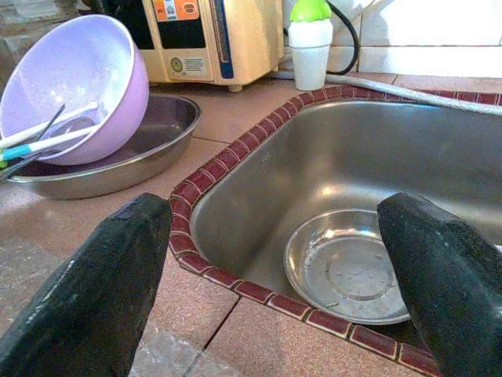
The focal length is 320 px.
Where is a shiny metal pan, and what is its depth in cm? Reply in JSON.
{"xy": [118, 153], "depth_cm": 29.5}
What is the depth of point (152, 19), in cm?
39.9
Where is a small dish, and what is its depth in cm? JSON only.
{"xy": [345, 271], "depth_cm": 34.5}
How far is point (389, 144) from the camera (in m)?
0.39
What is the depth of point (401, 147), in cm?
38.8
